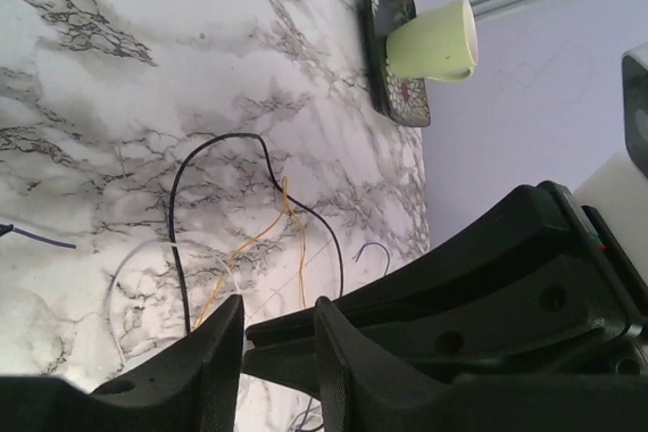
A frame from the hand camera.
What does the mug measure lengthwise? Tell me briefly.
Estimated 0.121 m.
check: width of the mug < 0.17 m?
yes
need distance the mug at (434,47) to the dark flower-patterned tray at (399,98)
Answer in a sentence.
I get 0.089 m.
